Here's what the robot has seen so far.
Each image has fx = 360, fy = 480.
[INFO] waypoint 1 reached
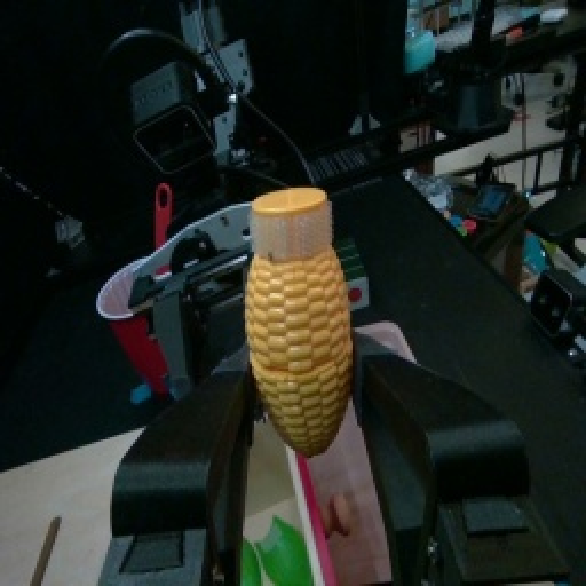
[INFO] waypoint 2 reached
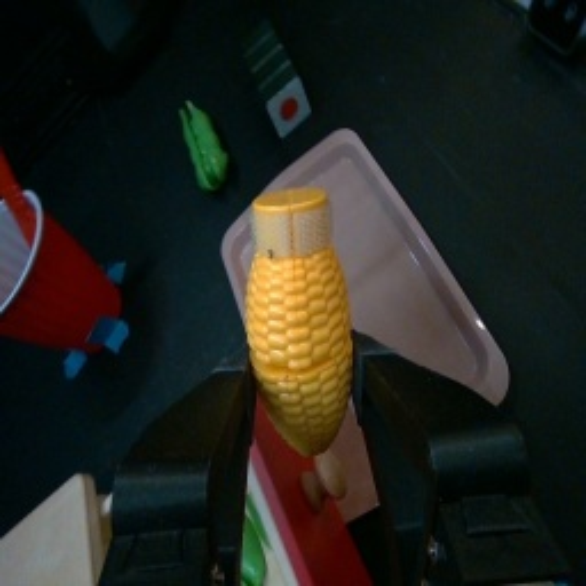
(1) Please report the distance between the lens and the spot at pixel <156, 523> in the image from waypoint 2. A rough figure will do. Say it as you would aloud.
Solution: Sixty-nine millimetres.
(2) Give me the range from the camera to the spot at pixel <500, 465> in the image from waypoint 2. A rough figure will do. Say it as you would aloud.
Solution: Seventy-two millimetres.
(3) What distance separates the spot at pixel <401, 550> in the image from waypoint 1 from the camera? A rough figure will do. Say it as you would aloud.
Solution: One hundred millimetres.
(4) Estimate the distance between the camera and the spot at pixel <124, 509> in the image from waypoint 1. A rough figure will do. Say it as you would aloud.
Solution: Sixty-nine millimetres.
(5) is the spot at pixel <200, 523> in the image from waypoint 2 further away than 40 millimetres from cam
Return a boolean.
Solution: True
